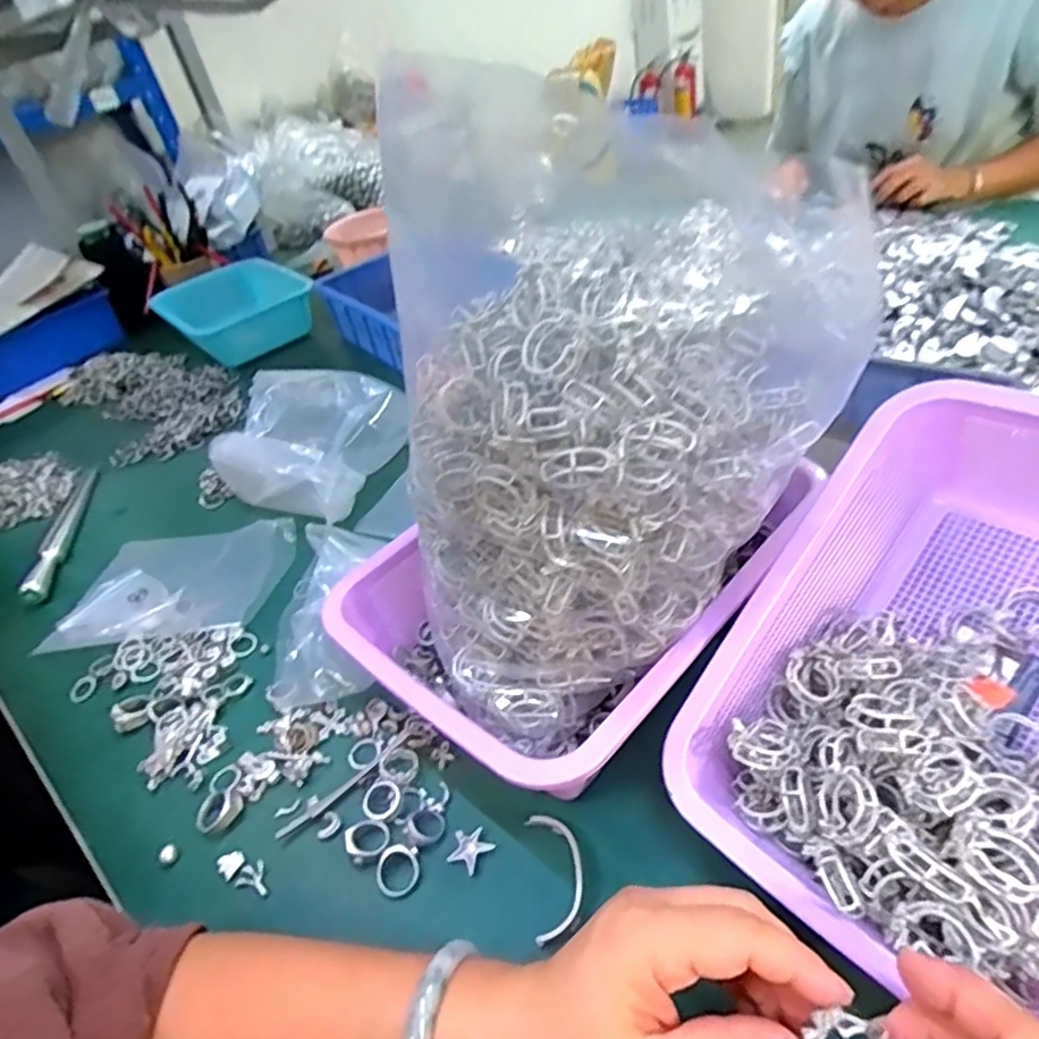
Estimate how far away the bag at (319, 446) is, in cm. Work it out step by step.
Edges: (209, 445), (404, 445)
Real span ≈ 19.4 cm
Span in pixels = 404 - 209 = 195 px
Focal length ≈ 680 px
Depth = focal length · real span / span in pixels = 680 · 19.4 / 195 = 67.7 cm
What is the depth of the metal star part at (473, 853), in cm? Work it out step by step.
Edges: (481, 826), (451, 864)
Real span ≈ 2.7 cm
Span in pixels = √((481 - 451)² + (864 - 826)²) = 48 px
Depth = focal length · real span / span in pixels = 680 · 2.7 / 48 = 38.3 cm
